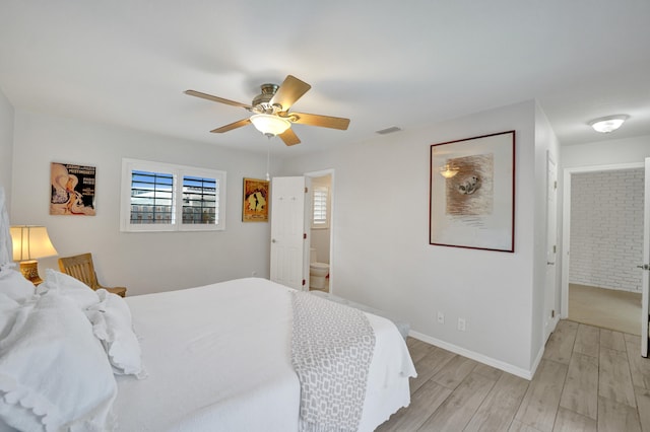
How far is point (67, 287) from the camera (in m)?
1.65
